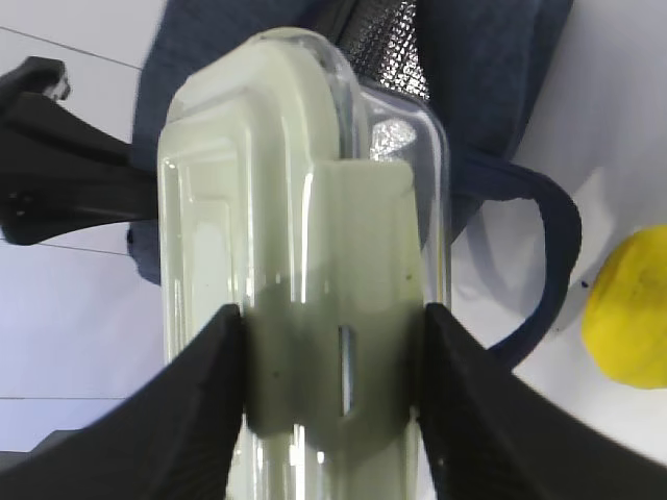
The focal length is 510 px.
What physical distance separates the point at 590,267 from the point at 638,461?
0.22m

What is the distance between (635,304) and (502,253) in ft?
0.36

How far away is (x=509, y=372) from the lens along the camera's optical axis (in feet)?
0.29

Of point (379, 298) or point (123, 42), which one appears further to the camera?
point (123, 42)

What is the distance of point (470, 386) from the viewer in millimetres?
82

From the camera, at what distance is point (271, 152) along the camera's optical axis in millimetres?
100

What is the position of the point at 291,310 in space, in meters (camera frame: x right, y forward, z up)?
(-0.009, 0.099, -0.015)

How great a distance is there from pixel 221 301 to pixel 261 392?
3.0cm

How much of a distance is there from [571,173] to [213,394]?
253 mm

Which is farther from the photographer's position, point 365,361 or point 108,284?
point 108,284

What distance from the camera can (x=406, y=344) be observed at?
102mm

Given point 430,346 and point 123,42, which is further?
point 123,42

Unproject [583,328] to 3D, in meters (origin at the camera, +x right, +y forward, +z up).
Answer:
(0.113, 0.235, -0.045)

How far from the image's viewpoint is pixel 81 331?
3.663 feet

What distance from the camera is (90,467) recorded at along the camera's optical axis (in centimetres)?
6.1

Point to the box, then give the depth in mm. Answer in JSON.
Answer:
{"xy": [301, 240], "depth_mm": 97}

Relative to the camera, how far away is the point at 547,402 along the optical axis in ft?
0.26

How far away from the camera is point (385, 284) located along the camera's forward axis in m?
0.10
